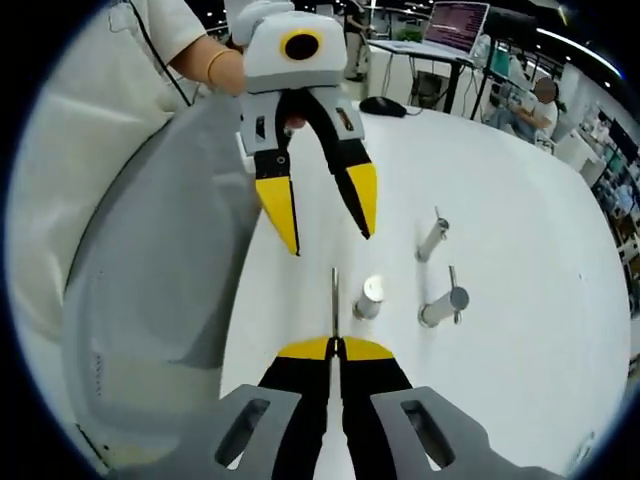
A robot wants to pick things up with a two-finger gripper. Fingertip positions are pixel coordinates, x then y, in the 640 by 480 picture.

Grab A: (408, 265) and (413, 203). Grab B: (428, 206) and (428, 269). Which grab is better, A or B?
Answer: B

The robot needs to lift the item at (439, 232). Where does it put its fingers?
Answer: [[412, 239], [450, 244]]

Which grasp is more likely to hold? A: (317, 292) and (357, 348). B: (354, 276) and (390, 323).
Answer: B

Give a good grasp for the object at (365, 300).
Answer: [[347, 291], [389, 311]]

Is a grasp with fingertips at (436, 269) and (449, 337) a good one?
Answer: Yes

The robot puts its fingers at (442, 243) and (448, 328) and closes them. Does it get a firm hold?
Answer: No

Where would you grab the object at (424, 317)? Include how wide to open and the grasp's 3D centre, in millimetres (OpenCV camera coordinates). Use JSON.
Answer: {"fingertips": [[410, 296], [472, 309]], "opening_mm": 64, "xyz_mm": [99, 52, 162]}

